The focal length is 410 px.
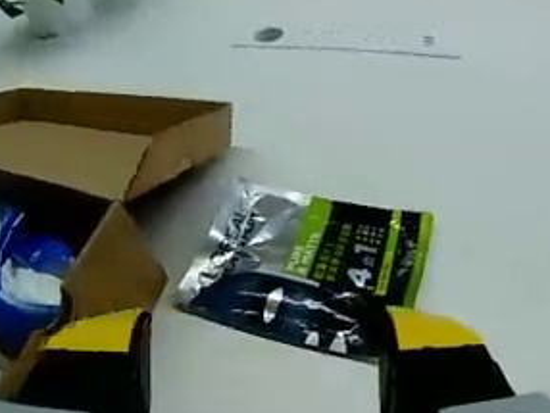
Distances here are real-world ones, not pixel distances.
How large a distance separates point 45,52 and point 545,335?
800mm

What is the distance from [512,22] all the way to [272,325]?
516mm

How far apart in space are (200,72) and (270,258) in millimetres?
285

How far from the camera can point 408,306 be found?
249 mm

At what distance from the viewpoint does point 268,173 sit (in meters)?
0.345

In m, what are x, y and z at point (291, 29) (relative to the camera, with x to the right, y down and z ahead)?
(0.023, -0.237, 0.509)

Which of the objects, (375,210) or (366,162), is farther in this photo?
(366,162)

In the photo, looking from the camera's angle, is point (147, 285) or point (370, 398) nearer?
point (370, 398)

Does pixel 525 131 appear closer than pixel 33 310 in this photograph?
No

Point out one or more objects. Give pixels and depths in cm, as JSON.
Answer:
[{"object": "white counter", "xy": [549, 87], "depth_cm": 36.5}, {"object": "cardboard shoe box", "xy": [39, 193], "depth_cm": 25.4}]

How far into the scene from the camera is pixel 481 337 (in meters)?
0.228

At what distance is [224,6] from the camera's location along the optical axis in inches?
23.54

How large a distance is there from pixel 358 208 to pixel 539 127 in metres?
0.208

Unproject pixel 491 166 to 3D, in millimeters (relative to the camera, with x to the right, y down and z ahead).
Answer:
(186, -28, 312)

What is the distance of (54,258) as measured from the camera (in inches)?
9.92

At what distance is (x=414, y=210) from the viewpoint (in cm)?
29.9

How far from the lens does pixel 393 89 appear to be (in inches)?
15.59

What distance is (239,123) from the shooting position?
0.394 meters
